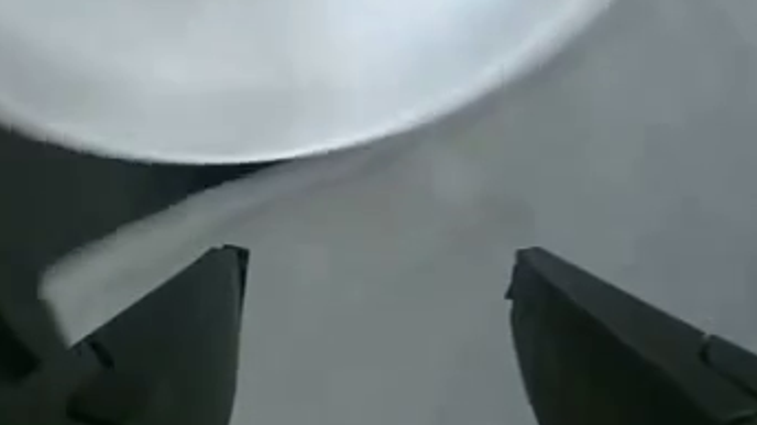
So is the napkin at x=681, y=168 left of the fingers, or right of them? right
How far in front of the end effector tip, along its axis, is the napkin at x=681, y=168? 9.4 cm
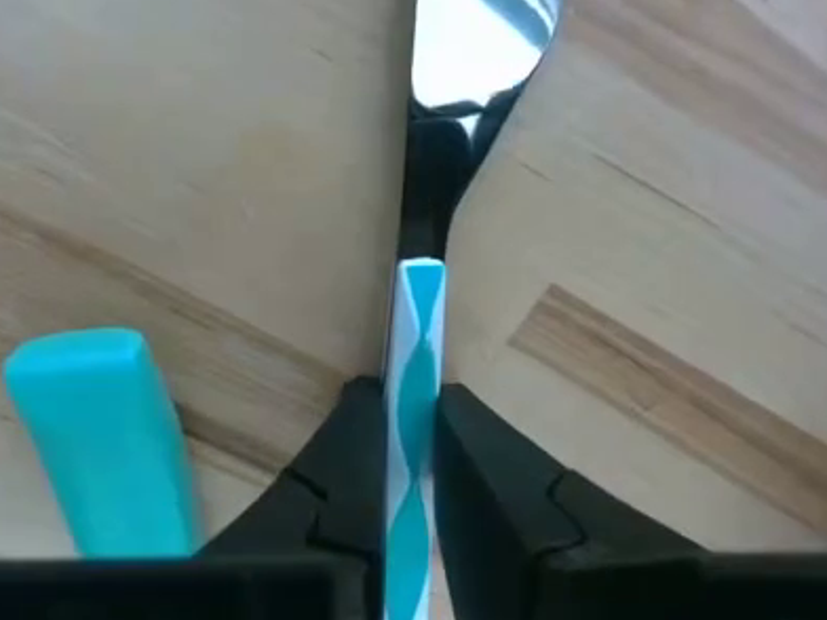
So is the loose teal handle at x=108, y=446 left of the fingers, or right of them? left
